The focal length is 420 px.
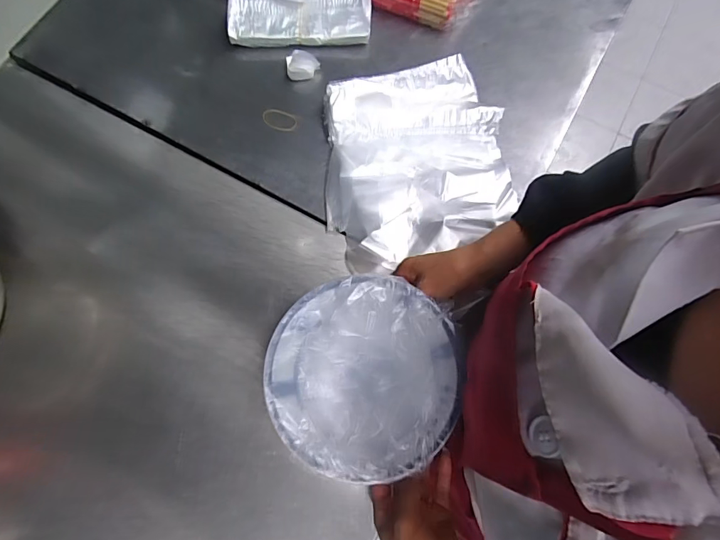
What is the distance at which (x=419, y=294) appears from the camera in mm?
459

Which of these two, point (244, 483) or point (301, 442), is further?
point (244, 483)

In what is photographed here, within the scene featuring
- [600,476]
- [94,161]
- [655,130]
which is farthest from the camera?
[94,161]

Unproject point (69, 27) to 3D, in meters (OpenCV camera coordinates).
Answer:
(-0.458, -0.381, 0.669)

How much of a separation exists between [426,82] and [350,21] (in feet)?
0.500

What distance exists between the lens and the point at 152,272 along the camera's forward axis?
56.3cm

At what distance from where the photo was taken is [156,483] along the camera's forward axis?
0.486 metres

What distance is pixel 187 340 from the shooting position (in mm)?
542

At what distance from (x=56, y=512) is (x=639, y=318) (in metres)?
0.618

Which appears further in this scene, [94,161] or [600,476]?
[94,161]

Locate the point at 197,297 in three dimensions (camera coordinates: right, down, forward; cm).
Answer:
(-21.1, 3.5, 55.1)

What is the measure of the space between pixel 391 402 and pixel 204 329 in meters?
0.258

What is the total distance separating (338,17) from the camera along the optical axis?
0.634 meters

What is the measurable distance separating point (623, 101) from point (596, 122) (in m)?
0.153

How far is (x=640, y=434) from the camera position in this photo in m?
0.161

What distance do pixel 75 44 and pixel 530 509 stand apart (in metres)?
0.844

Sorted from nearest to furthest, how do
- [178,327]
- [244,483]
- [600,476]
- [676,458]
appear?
[676,458], [600,476], [244,483], [178,327]

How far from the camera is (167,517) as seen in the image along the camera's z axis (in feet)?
1.562

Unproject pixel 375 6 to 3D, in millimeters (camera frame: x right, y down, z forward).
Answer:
(25, -410, 662)

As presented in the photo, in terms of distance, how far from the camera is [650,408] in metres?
0.171

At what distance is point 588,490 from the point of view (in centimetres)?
18.4

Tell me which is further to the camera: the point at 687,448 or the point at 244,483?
the point at 244,483

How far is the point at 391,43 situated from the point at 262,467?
0.637 metres
